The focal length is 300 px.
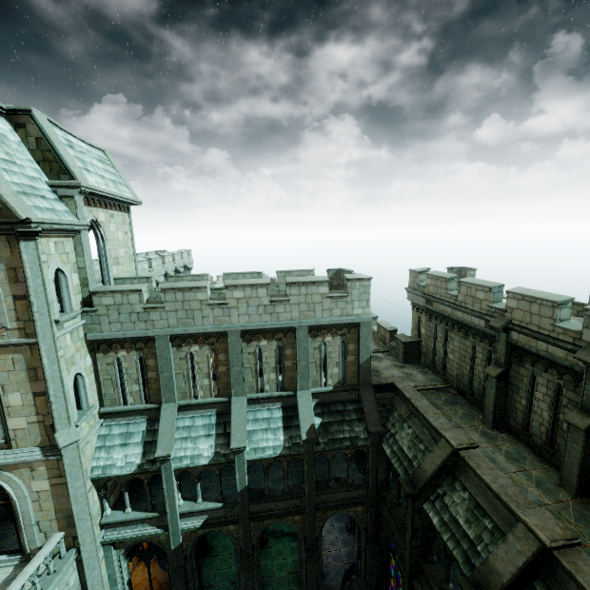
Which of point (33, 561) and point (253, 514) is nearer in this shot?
point (33, 561)

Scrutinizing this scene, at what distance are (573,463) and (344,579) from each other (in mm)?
13917

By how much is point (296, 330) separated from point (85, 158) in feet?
42.6

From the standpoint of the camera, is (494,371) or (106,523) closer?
(494,371)

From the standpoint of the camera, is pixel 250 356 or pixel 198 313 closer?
pixel 198 313

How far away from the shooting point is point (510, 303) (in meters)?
12.0

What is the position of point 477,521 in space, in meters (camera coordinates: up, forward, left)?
(-7.16, 9.59, -5.77)

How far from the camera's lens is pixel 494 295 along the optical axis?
512 inches

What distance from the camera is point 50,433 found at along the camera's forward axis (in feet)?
38.6

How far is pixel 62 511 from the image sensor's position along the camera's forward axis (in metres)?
12.2

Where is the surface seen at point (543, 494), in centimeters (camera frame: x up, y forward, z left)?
(-642, 972, -800)

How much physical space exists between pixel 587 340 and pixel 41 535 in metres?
20.9

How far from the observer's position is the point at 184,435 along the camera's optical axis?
47.1 feet

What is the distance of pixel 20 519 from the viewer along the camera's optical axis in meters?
11.9

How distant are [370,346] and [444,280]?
550 cm

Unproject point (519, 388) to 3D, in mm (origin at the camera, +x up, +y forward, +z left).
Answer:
(-3771, 12098, -8981)

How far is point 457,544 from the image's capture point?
380 inches

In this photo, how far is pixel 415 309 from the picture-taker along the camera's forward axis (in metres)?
20.0

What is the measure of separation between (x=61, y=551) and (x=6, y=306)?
9750 millimetres

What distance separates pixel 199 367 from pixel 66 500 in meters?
6.84

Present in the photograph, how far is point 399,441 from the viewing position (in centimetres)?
1390
